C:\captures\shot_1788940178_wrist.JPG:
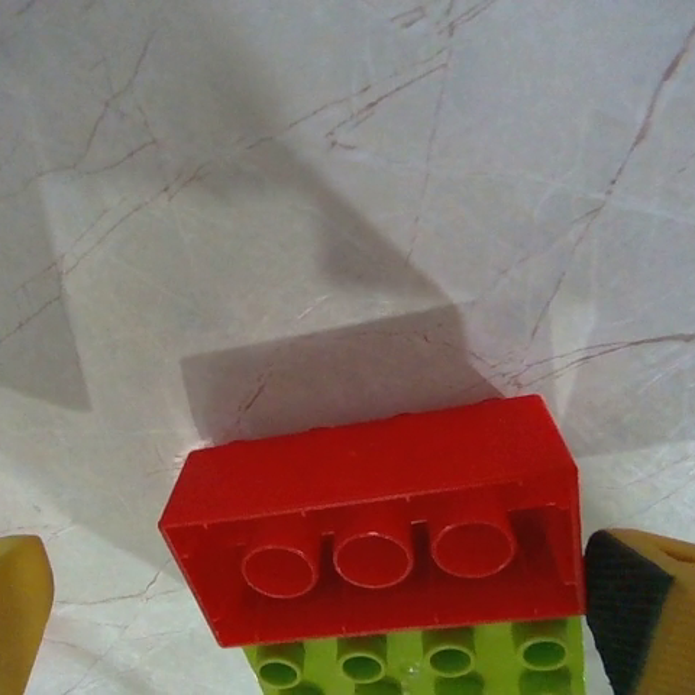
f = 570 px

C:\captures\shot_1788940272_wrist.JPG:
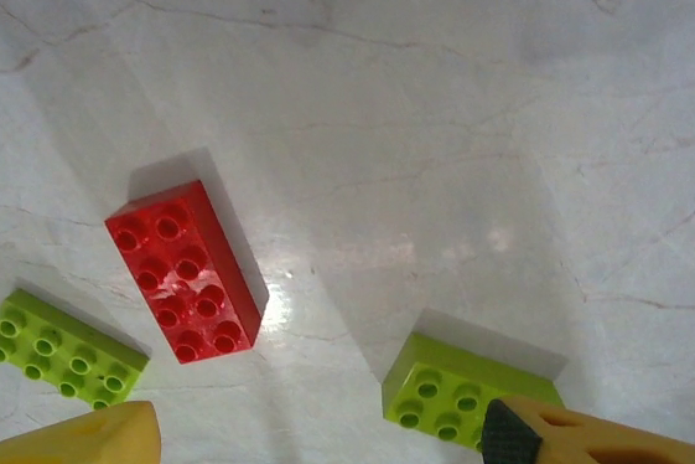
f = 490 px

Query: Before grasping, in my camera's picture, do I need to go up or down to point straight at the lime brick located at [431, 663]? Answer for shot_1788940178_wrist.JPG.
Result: Move down in the image.
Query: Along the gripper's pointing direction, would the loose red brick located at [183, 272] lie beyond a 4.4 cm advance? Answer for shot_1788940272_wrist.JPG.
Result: Yes
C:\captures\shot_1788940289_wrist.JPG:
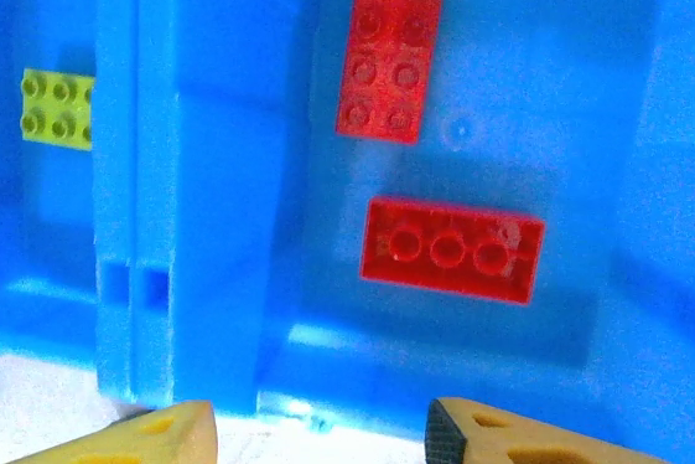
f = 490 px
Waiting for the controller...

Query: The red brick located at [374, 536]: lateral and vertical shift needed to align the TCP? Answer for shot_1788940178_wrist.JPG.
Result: 0.9 cm right and 0.9 cm up, roughly.
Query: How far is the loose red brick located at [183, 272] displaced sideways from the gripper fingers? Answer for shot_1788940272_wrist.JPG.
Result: Roughly 4.7 cm left for the loose red brick located at [183, 272].
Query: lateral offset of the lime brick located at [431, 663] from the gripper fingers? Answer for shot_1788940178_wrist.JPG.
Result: Estimate: 2.1 cm right.
